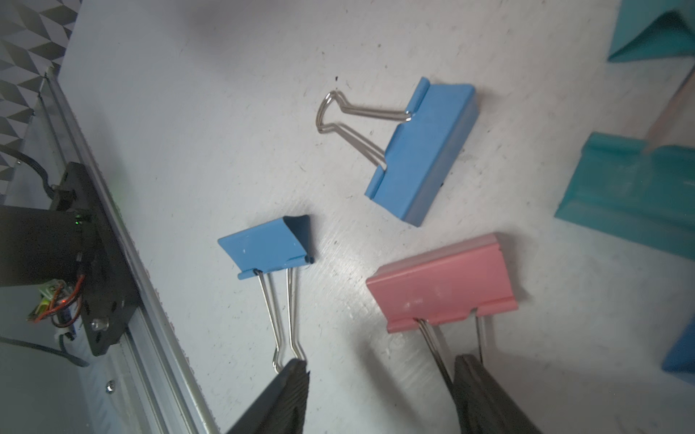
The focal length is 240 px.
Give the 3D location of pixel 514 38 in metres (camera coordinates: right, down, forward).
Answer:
(0.057, -0.066, 0.091)

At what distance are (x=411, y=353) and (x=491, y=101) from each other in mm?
98

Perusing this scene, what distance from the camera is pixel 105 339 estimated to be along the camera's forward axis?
0.19 metres

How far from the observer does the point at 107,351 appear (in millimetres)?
208

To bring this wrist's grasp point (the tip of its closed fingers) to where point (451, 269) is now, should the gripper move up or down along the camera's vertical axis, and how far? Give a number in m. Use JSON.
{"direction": "up", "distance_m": 0.037}

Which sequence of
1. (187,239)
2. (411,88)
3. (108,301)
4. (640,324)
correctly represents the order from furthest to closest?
(108,301), (187,239), (411,88), (640,324)

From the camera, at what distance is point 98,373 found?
0.21m

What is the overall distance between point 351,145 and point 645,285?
0.11 meters

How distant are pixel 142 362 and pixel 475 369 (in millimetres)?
242

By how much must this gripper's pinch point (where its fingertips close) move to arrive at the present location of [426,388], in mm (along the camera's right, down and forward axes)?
(21, 10, 3)

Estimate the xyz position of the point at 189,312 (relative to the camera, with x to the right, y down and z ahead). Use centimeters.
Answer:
(-12.0, 5.6, 16.7)

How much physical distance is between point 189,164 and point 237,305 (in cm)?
10.6

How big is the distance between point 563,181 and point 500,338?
5.5cm

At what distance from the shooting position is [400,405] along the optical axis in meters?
0.10

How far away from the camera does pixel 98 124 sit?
253 mm

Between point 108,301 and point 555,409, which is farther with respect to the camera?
point 108,301

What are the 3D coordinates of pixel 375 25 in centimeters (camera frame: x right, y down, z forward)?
(0.6, -9.0, 11.7)

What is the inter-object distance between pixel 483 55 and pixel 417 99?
0.105 feet

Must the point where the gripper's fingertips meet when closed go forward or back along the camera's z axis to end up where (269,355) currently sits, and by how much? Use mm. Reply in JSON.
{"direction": "forward", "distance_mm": 40}

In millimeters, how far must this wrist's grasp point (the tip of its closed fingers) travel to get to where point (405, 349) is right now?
15

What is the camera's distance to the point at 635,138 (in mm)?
75

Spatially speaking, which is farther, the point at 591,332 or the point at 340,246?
the point at 340,246

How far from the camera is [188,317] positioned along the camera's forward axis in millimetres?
167

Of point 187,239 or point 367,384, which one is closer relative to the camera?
point 367,384

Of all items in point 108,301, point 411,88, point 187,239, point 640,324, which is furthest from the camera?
point 108,301

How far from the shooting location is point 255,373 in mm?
138

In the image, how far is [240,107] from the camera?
157 mm
